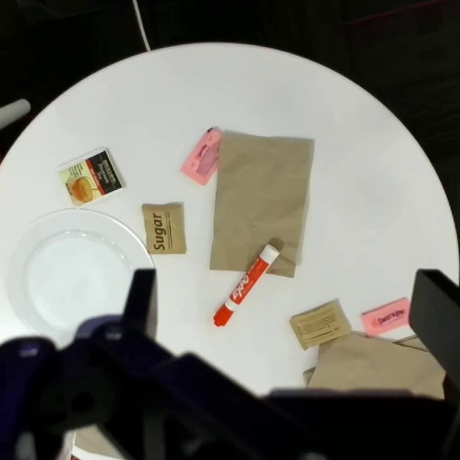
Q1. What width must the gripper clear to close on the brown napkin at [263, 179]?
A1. 106 mm

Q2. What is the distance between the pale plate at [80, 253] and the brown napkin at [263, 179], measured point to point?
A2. 236 mm

